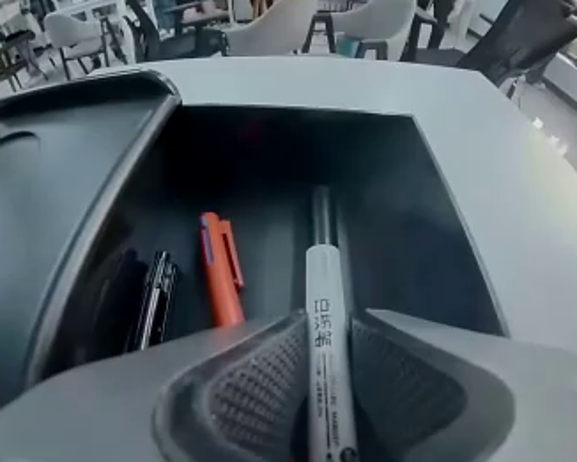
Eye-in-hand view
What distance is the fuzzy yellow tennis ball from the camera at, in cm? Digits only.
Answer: not in the image
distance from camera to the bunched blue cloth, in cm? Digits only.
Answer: bunched blue cloth not visible
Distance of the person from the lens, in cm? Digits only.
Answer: not found
